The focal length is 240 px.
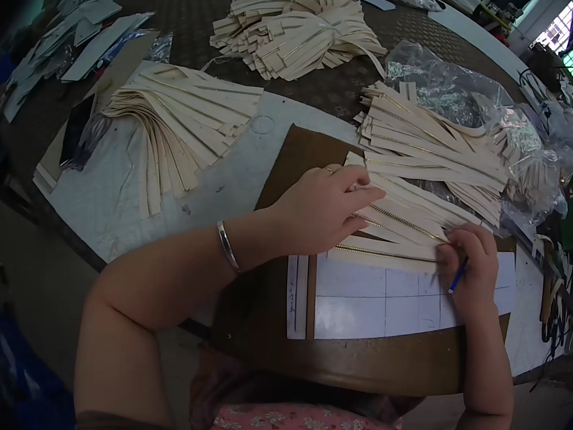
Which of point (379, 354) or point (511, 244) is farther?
point (511, 244)

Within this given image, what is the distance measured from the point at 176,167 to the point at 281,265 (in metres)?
0.190

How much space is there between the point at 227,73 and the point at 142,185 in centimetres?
23.9

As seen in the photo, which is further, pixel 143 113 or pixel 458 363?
pixel 143 113

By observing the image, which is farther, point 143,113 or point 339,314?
point 143,113

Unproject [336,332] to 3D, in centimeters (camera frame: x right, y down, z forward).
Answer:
(5.4, 13.4, 24.1)

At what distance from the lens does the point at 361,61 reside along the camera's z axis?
40.3 cm

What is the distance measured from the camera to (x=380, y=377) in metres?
0.228

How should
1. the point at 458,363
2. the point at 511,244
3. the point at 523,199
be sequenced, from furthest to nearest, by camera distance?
the point at 523,199 > the point at 511,244 > the point at 458,363

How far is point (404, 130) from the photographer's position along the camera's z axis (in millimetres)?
315

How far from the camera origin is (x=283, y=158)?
12.27 inches

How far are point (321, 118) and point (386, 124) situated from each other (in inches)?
3.98

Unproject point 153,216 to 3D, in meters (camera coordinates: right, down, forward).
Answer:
(-0.175, 0.002, 0.274)

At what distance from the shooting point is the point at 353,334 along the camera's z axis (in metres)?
0.241

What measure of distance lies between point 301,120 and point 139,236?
10.98 inches

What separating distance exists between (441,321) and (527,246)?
286 mm

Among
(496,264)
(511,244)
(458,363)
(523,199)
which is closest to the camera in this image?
(496,264)

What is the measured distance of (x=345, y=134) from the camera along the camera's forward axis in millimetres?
336

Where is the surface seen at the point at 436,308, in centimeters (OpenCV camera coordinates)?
(19.7, 12.8, 25.3)

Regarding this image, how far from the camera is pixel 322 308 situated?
25.0cm

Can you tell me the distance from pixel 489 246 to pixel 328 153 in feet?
0.812

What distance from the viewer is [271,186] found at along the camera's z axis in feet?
0.973

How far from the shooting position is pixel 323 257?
0.266m
